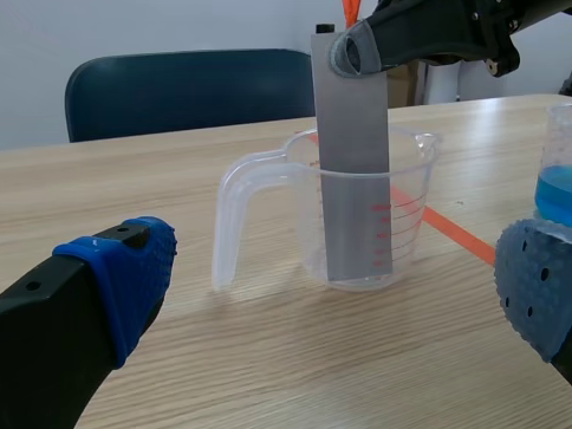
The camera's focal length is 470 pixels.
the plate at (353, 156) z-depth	10.9 inches
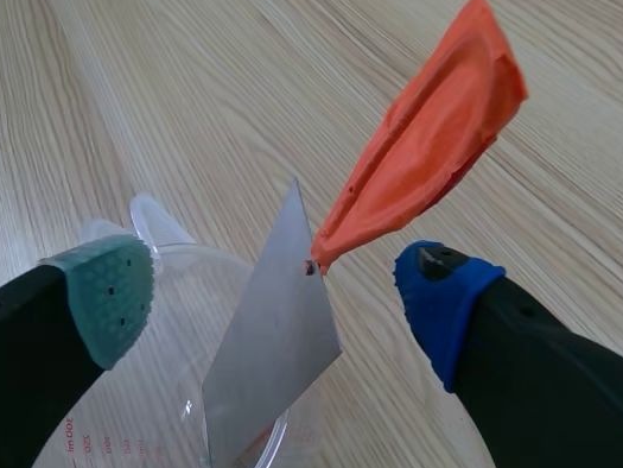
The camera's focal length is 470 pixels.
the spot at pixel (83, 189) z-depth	12.5 inches
